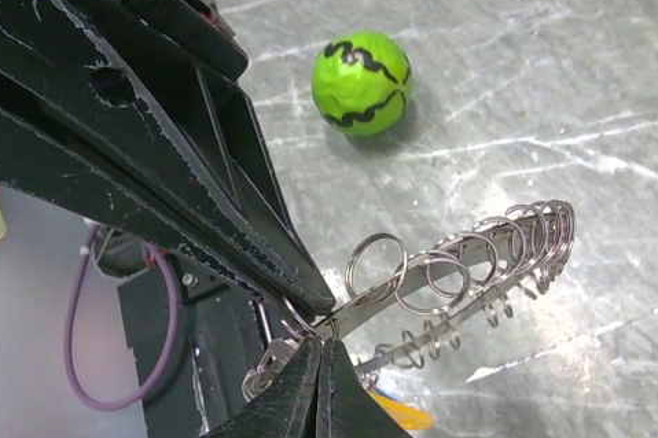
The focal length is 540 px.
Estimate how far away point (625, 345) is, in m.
0.357
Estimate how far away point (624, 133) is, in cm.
40.5
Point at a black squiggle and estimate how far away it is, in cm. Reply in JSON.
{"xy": [350, 54], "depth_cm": 41.1}
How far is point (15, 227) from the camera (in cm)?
58.5
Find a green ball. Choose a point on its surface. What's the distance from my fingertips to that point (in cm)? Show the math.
Where the fingertips would meet: pixel (321, 351), depth ≈ 14.9 cm
Green ball: pixel (363, 84), depth ≈ 41.1 cm
Ahead = object depth - fingertip depth = 41.1 - 14.9 = 26.2 cm
Right of the fingertips ≈ 2.2 cm
Down from the fingertips ≈ -17.1 cm
Distance = √(ahead² + right² + down²) = √(26.2² + 2.2² + (-17.1)²) = 31.4 cm
